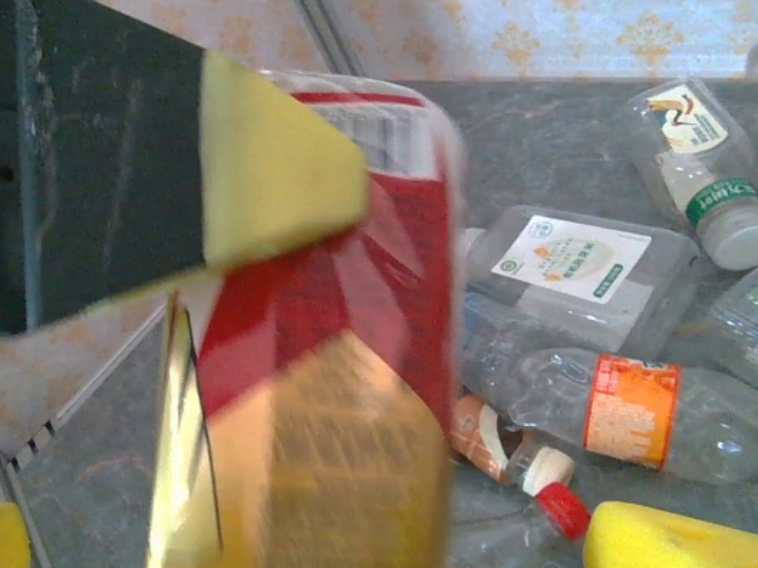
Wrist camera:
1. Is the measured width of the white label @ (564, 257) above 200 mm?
no
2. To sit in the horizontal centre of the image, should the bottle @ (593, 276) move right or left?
left
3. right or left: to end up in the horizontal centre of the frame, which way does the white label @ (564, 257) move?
left
